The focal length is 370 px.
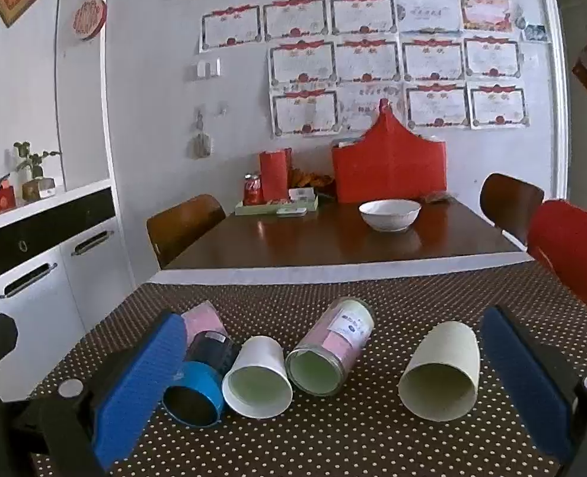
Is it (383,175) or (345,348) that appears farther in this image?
(383,175)

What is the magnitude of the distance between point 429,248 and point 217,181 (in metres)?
1.061

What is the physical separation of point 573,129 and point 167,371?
9.327ft

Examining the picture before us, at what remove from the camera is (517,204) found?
98.2 centimetres

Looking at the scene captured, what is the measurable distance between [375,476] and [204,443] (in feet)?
0.582

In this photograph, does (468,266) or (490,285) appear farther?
(468,266)

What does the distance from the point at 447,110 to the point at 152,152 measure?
1333 mm

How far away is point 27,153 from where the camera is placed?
48.99 inches

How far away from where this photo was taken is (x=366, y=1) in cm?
126.0

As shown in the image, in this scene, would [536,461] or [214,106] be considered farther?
[214,106]

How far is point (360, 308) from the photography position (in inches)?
18.47

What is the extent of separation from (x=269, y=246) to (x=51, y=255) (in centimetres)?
94.5

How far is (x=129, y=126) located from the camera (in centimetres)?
157.2

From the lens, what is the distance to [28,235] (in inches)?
43.00

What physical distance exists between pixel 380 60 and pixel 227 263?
1.048 meters

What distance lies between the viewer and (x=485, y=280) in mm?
604

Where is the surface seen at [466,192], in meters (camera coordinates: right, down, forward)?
(0.746, -0.193, 1.447)

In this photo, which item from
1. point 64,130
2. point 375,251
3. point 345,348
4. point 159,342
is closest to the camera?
point 159,342

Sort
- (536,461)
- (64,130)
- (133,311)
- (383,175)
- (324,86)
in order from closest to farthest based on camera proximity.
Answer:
(536,461)
(133,311)
(383,175)
(324,86)
(64,130)

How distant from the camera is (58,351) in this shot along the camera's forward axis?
1.201 meters

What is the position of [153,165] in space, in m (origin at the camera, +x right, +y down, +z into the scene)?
(-0.663, -0.329, 1.613)

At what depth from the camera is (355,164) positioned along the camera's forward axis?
50.37 inches

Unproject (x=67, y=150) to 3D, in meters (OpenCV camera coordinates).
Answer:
(-1.207, -0.430, 1.628)
